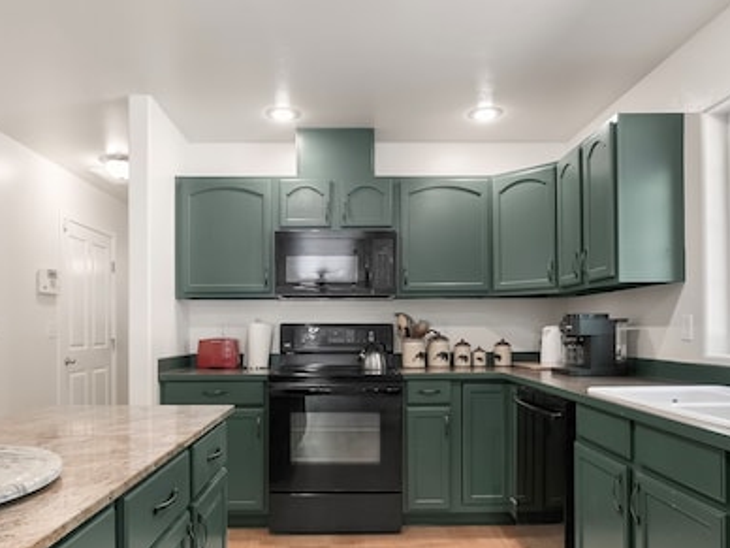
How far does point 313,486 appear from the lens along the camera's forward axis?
2933mm

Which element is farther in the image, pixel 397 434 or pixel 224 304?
pixel 224 304

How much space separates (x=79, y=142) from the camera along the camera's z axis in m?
3.83

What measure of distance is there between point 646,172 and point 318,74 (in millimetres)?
1661

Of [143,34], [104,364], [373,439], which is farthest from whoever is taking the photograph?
[104,364]

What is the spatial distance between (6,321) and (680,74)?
4254mm

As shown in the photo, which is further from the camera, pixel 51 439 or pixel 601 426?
pixel 601 426

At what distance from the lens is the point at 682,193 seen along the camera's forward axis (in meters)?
2.55

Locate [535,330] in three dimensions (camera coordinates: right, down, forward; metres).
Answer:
(1.21, 0.42, 3.80)

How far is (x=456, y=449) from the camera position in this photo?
10.2 feet

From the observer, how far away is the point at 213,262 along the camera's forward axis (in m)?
3.48

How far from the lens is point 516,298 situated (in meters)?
3.79

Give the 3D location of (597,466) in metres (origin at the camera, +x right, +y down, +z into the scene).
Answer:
(0.89, 0.74, 2.00)

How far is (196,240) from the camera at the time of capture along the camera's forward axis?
349cm

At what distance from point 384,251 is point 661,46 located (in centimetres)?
178

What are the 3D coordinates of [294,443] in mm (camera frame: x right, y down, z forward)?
(-406, 975, 2952)

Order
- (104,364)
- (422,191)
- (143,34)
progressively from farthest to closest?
(104,364) → (422,191) → (143,34)

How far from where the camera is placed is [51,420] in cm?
163

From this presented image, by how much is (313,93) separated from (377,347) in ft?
5.30

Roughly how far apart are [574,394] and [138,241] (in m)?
2.44

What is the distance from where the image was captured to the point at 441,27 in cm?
243

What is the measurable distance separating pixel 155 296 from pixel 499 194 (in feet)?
7.44

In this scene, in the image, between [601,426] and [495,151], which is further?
[495,151]
